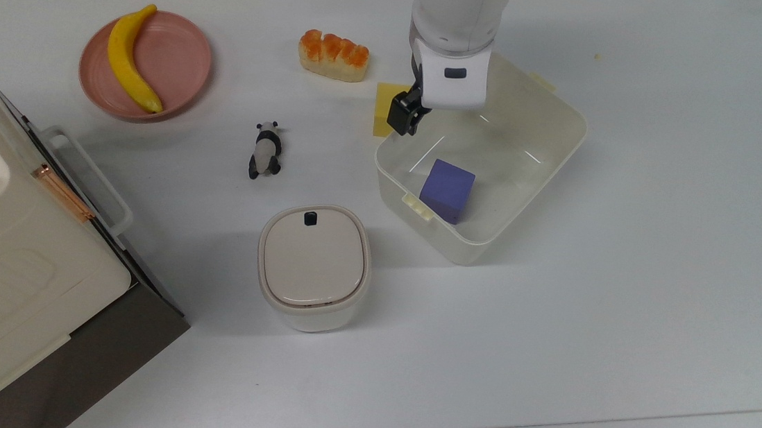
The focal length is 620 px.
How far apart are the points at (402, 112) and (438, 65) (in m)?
0.115
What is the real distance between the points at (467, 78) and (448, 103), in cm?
3.1
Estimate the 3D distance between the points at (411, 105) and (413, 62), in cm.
5.6
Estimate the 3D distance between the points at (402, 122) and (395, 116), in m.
0.012
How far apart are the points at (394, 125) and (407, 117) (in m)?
0.038
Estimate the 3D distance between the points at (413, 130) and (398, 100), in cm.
8.6
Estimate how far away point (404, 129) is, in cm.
74.2
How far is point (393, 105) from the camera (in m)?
0.715
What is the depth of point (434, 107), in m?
0.610
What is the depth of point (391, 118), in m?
0.742
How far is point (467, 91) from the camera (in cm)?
60.5
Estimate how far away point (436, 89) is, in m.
0.604
